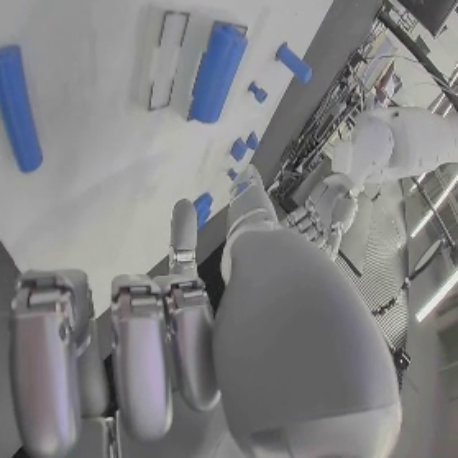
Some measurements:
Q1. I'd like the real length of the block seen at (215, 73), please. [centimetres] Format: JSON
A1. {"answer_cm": 6.3}

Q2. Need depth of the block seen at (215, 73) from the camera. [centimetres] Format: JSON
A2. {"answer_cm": 13.5}

